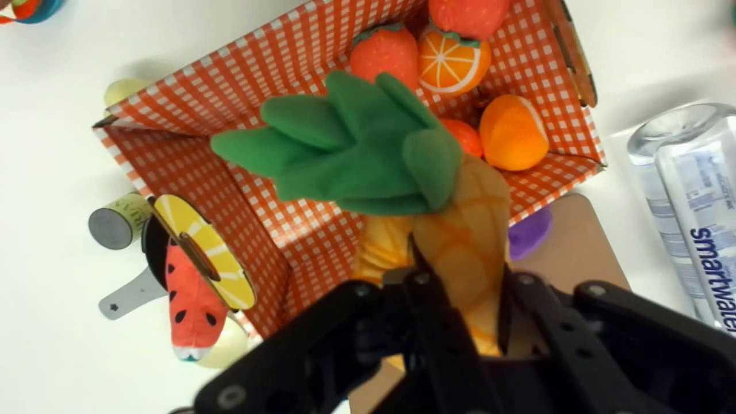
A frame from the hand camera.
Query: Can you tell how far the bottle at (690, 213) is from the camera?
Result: 12.4 in
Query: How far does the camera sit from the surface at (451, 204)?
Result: 5.8 in
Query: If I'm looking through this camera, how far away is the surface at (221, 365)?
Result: 18.8 in
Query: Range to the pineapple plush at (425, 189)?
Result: 5.7 in
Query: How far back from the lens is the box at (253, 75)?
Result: 10.7 in
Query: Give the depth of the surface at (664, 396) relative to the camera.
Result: 4.0 in
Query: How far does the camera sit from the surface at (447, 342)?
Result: 3.6 in
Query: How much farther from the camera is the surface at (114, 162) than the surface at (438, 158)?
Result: 11.3 in
